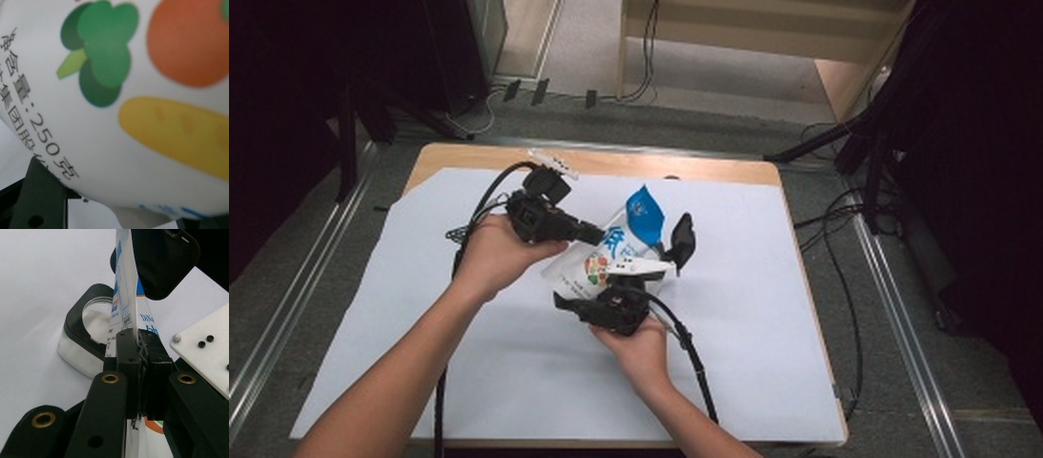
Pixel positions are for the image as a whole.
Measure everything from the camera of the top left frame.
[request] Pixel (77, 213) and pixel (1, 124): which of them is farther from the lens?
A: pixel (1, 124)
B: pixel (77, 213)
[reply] A
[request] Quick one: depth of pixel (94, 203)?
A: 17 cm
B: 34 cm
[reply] A
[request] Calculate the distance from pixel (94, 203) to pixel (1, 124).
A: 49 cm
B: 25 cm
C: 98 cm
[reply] B
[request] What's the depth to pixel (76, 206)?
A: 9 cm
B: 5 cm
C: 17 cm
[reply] C
